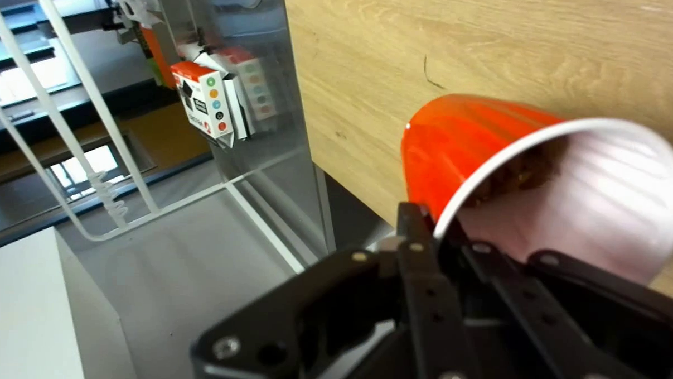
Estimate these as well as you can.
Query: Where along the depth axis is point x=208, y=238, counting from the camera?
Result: 131.3 cm, roughly.
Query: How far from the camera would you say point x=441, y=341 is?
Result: Somewhere near 7.9 cm.
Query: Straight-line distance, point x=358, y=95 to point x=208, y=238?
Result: Somewhere around 92.6 cm.
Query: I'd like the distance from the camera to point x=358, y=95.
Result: About 54.8 cm from the camera.
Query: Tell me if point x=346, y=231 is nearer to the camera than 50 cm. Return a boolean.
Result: False
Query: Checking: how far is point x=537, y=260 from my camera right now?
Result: About 11.9 cm.
